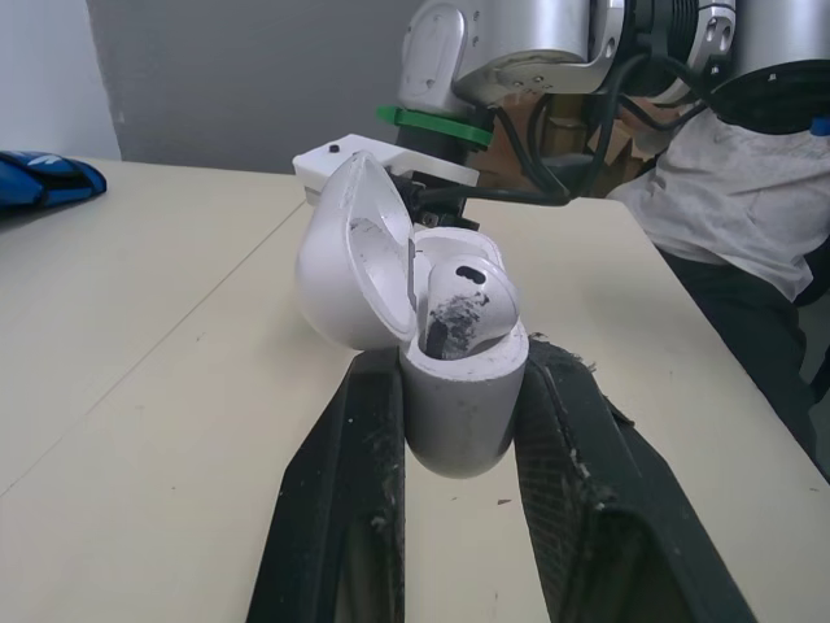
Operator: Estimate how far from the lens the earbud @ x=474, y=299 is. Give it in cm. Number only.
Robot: 7.6
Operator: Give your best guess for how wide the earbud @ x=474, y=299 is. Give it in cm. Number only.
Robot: 1.4
